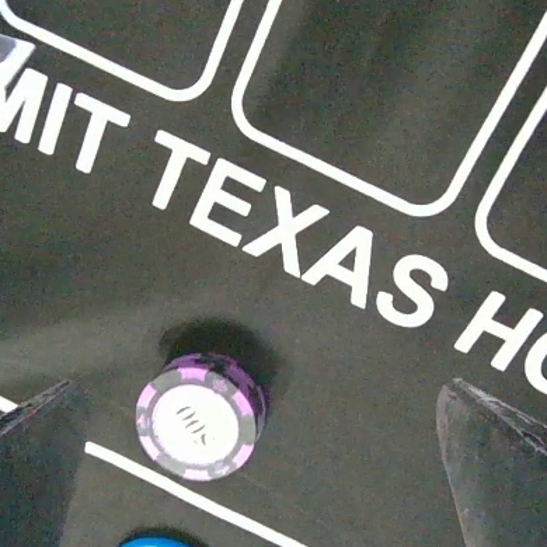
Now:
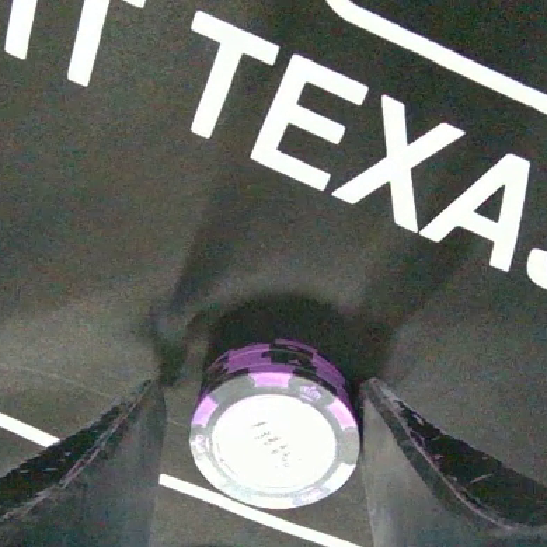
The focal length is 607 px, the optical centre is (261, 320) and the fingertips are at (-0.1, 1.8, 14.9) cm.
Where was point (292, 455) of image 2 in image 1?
[208, 435]
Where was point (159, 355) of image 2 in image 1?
[127, 360]
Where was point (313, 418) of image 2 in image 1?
[222, 405]
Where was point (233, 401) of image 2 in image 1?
[167, 389]
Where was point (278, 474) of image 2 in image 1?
[198, 450]
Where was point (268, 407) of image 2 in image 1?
[191, 395]
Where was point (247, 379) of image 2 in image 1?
[177, 372]
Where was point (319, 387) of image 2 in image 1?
[226, 381]
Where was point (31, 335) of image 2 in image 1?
[39, 342]
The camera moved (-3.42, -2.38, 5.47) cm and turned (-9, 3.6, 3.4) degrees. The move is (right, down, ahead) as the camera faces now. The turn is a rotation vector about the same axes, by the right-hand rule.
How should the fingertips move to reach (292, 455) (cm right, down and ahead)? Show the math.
Match in image 1: (208, 435)
Lens distortion: small
Without the rotation = (208, 435) rotated by (9, -3.6, -3.4) degrees = (175, 343)
Parallax in x = 175 − 292 = -117 px
Pixels from centre = 175 − 261 = -86 px
Depth = (focal length × move right − pixels from centre × move ahead) ÷ parallax = (607 × (-3.42) − (-86) × 5.47) ÷ (-117) = (-2075.94 − (-470.42)) ÷ (-117) = -1605.52 ÷ (-117) = 13.7 cm
Right of the camera = (x − centre x) × depth ÷ focal length = (292 − 261) × 13.7 ÷ 607 = 0.7 cm
Down from the camera = (y − centre y) × depth ÷ focal length = (455 − 320) × 13.7 ÷ 607 = 3.0 cm
From the fingertips = (right, down, depth) − fingertips = (0.7, 3.0, 13.7) − (-0.1, 1.8, 14.9) = (0.8, 1.2, -1.2) cm
Between the fingers? yes
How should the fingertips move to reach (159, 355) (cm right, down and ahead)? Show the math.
Match in image 1: (127, 360)
Lens distortion: small
Without the rotation = (127, 360) rotated by (9, -3.6, -3.4) degrees = (86, 274)
Parallax in y = 274 − 355 = -81 px
Pixels from centre = 274 − 320 = -46 px
Depth = (focal length × move down − pixels from centre × move ahead) ÷ parallax = (607 × (-2.38) − (-46) × 5.47) ÷ (-81) = (-1444.66 − (-251.62)) ÷ (-81) = -1193.04 ÷ (-81) = 14.7 cm
Right of the camera = (x − centre x) × depth ÷ focal length = (159 − 261) × 14.7 ÷ 607 = -2.5 cm
Down from the camera = (y − centre y) × depth ÷ focal length = (355 − 320) × 14.7 ÷ 607 = 0.8 cm
From the fingertips = (right, down, depth) − fingertips = (-2.5, 0.8, 14.7) − (-0.1, 1.8, 14.9) = (-2.4, -1.0, -0.2) cm
Between the fingers? maybe
